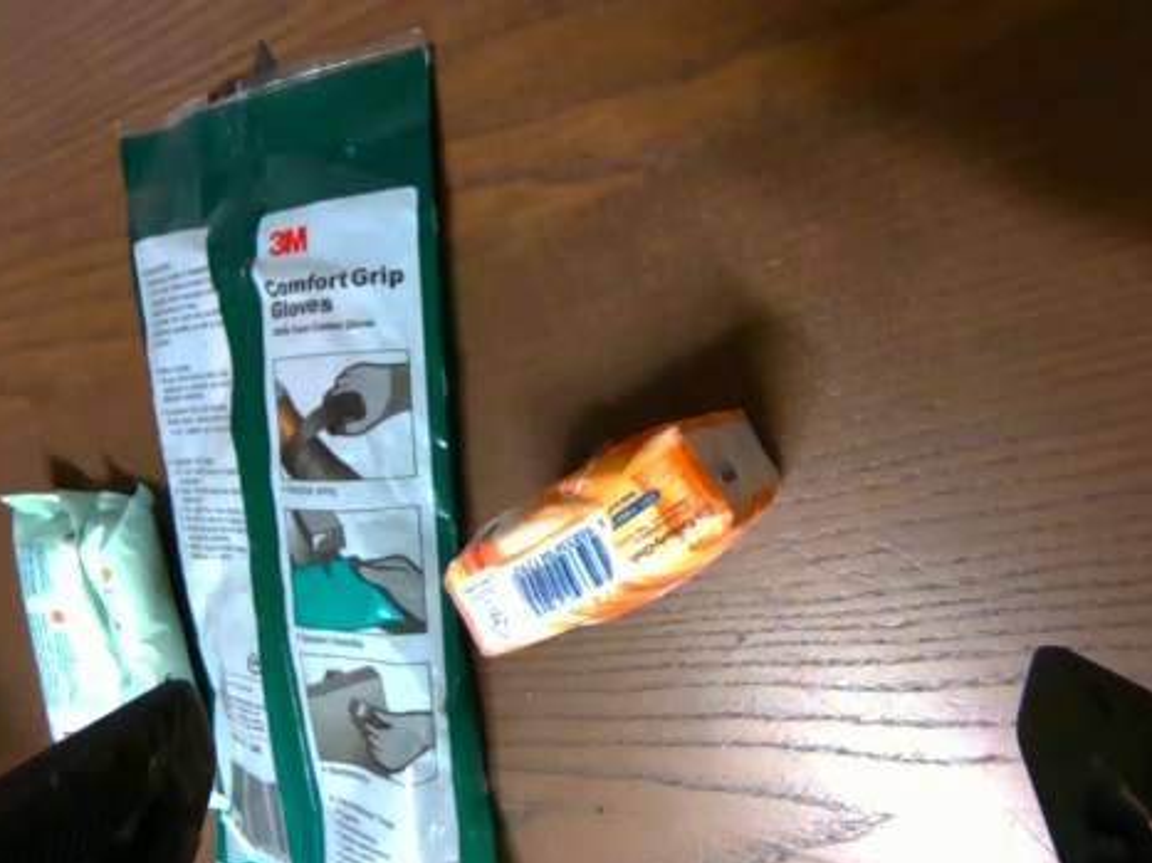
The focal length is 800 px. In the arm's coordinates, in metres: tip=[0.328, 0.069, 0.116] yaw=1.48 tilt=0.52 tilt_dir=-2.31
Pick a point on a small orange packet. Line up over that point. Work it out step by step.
Small orange packet: at (621, 530)
Spot straight below the gripper: (799, 521)
Error right in the image ≈ -0.029 m
Error up in the image ≈ 0.006 m
Image right, in the arm's axes = (cos(yaw), sin(yaw)) = (cos(1.48), sin(1.48)) = (0.091, 0.996)
Image up, in the arm's axes = (-sin(yaw), cos(yaw)) = (-0.996, 0.091)
Move = error right · image right + error up · image up = -0.029 · (0.091, 0.996) + 0.006 · (-0.996, 0.091) = (-0.009, -0.028) m
New position = tip + move = (0.328, 0.069) + (-0.009, -0.028) = (0.319, 0.041) m
Distance to move = √((-0.009)² + (-0.028)²) = 0.029 m
Lined up to begin with (within 0.02 m)? 0.029 ≥ 0.02, so no
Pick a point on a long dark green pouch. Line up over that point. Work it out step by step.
Long dark green pouch: at (283, 174)
Spot straight below the gripper: (799, 521)
Error right in the image ≈ -0.162 m
Error up in the image ≈ 0.099 m
Image right, in the arm's axes = (cos(yaw), sin(yaw)) = (cos(1.48), sin(1.48)) = (0.091, 0.996)
Image up, in the arm's axes = (-sin(yaw), cos(yaw)) = (-0.996, 0.091)
Move = error right · image right + error up · image up = -0.162 · (0.091, 0.996) + 0.099 · (-0.996, 0.091) = (-0.113, -0.152) m
New position = tip + move = (0.328, 0.069) + (-0.113, -0.152) = (0.215, -0.083) m
Distance to move = √((-0.113)² + (-0.152)²) = 0.189 m
Lined up to begin with (within 0.02 m)? 0.189 ≥ 0.02, so no
